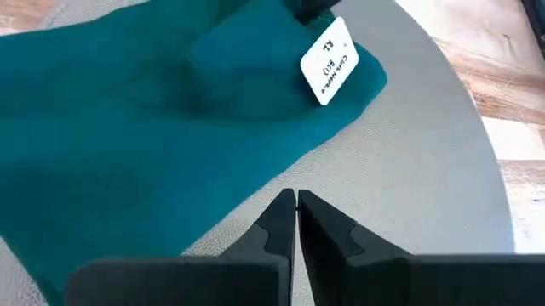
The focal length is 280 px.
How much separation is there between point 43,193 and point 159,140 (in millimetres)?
51

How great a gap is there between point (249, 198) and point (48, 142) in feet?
0.315

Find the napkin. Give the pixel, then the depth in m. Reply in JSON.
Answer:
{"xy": [153, 127], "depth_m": 0.138}

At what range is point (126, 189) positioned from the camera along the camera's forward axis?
0.126m

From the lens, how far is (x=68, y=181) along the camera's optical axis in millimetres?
117

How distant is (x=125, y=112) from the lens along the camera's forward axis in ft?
0.446

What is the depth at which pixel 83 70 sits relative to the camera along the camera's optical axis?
0.133 metres

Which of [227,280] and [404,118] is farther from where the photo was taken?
[404,118]

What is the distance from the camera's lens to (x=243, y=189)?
0.152 meters

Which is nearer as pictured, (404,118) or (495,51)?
(404,118)

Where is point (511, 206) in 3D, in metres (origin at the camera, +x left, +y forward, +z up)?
(-0.233, 0.269, -0.051)

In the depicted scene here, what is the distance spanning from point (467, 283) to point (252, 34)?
15.3 cm

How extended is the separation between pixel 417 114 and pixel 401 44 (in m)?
0.072

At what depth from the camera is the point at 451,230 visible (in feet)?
0.721

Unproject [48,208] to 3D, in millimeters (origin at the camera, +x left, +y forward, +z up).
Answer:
(94, 113, -22)

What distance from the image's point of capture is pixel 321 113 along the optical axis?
18.2cm

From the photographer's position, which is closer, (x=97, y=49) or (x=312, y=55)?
(x=97, y=49)

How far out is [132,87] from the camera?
143mm
